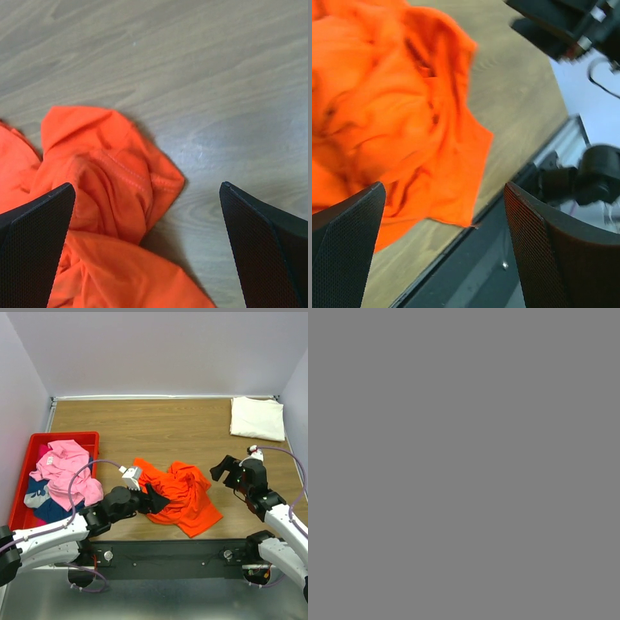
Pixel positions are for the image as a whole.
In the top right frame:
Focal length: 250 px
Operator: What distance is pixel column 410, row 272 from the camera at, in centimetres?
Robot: 25.7 centimetres
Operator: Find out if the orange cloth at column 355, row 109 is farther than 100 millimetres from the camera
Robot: yes
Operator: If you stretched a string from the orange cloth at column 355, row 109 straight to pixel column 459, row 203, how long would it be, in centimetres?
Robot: 18.7 centimetres
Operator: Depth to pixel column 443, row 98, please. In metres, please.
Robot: 0.263 metres
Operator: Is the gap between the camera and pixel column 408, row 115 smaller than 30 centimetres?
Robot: yes
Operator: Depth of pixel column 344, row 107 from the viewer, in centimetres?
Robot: 17.9 centimetres
